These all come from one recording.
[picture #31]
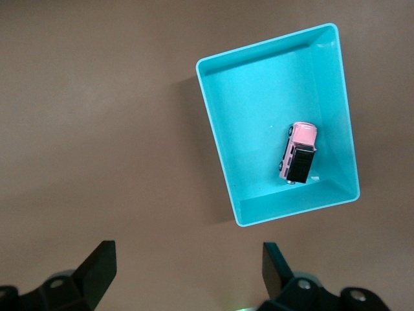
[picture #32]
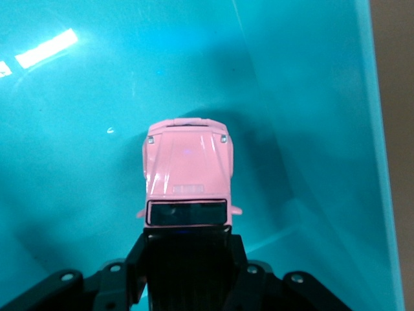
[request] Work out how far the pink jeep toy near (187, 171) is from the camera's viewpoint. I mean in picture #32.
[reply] 142 millimeters
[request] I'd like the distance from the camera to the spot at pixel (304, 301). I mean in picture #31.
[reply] 95 millimeters
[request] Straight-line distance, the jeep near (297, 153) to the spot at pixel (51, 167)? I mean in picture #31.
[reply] 536 millimeters
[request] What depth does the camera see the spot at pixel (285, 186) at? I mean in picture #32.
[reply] 215 millimeters
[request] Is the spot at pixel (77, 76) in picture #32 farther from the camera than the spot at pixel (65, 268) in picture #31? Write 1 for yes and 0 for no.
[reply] 0
